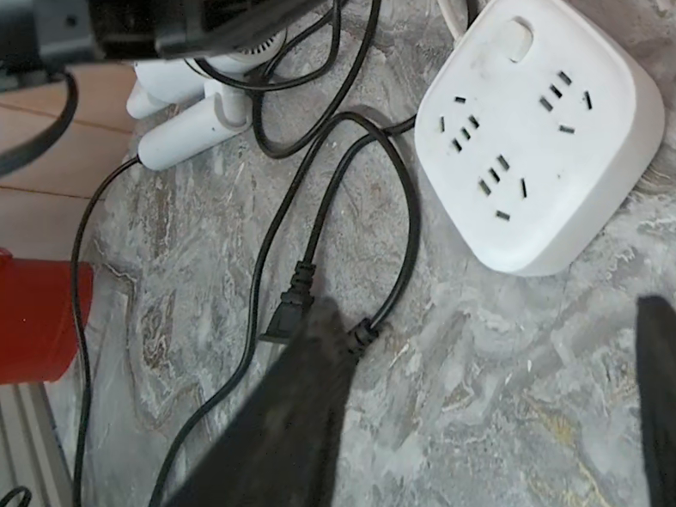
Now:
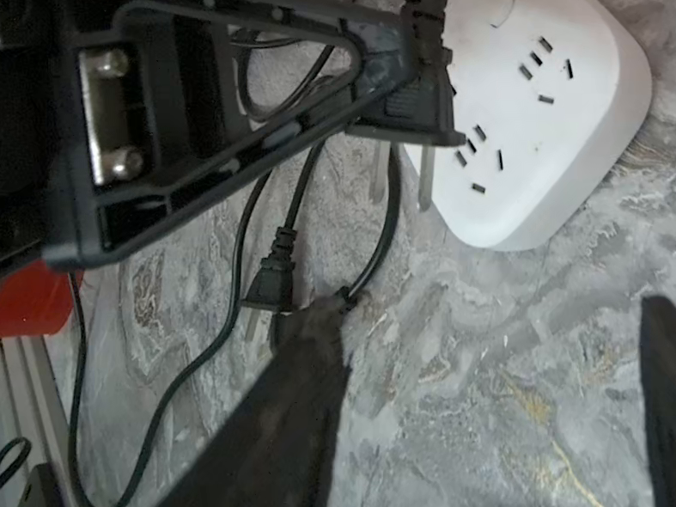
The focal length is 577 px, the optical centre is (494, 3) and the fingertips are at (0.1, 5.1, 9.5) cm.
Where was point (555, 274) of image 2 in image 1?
[577, 298]
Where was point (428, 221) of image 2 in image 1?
[449, 251]
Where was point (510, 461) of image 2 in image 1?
[537, 485]
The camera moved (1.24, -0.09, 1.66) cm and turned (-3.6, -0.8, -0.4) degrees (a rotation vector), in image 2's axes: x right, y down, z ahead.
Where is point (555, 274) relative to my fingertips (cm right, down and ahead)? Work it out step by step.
Match in image 1: (577, 298)
Lens distortion: small
Corrected for the turn = (577, 298) rotated by (3.6, 0.8, 0.4) degrees = (581, 255)
Disparity in x = 581 - 555 = 26 px
Pixels from centre = 581 - 494 = 87 px
Depth = (focal length * move right - pixels from centre * move ahead) / disparity = (577 * 1.24 - 87 * 1.66) / 26 = (715.48 - 144.42) / 26 = 571.06 / 26 = 22.0 cm
Right of the camera: about 2.4 cm
Down from the camera: about 9.7 cm
Offset = (right, down, depth) - fingertips = (2.4, 9.7, 22.0) - (0.1, 5.1, 9.5) = (2.3, 4.6, 12.5) cm
If I closed now, would that point be between the fingertips? no
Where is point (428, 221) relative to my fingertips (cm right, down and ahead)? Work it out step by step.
Match in image 1: (449, 251)
Lens distortion: small
Corrected for the turn = (449, 251) rotated by (3.6, 0.8, 0.4) degrees = (457, 209)
Disparity in x = 457 - 428 = 29 px
Pixels from centre = 457 - 494 = -37 px
Depth = (focal length * move right - pixels from centre * move ahead) / disparity = (577 * 1.24 - (-37) * 1.66) / 29 = (715.48 - (-61.42)) / 29 = 776.9 / 29 = 26.8 cm
Right of the camera: about -3.1 cm
Down from the camera: about 9.5 cm
Offset = (right, down, depth) - fingertips = (-3.1, 9.5, 26.8) - (0.1, 5.1, 9.5) = (-3.2, 4.4, 17.3) cm
If I closed now, would that point be between the fingertips? no
